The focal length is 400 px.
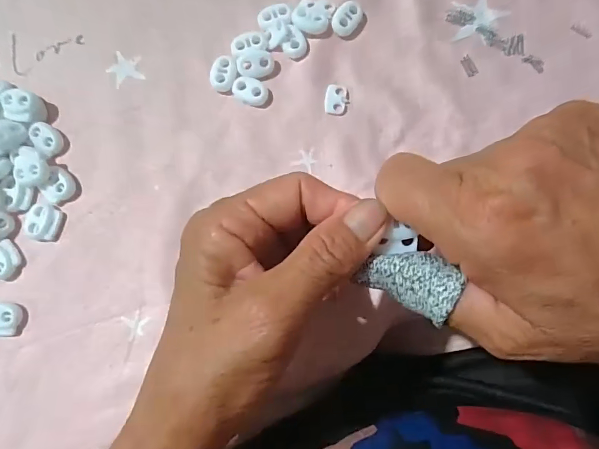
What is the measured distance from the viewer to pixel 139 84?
25.1cm

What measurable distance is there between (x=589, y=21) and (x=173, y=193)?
0.269 m

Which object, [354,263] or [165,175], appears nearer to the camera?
[354,263]

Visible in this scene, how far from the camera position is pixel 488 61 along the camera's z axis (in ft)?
0.796

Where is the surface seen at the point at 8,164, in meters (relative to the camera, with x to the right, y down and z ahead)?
(-0.170, -0.035, 0.235)

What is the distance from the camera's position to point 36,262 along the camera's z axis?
23.5cm

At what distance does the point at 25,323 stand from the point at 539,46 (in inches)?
13.45

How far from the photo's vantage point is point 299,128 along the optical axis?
0.242 meters

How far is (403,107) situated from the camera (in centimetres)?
23.9

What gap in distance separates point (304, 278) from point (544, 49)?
0.707 ft

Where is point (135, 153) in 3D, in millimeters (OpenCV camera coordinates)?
(-99, -43, 245)

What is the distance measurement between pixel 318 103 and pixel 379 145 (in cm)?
4.5

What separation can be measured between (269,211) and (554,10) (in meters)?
0.224

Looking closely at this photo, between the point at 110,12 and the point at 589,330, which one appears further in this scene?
the point at 110,12

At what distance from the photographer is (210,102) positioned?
24.7 centimetres

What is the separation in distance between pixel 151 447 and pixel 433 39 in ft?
0.840

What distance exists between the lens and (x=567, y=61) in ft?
0.784

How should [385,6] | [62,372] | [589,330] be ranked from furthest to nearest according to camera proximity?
[385,6] → [62,372] → [589,330]

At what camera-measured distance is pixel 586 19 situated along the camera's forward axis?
0.795 feet

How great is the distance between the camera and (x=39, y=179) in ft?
0.755

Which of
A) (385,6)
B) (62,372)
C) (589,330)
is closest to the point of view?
(589,330)

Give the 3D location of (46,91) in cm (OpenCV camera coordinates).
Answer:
(-15.7, -8.3, 25.1)
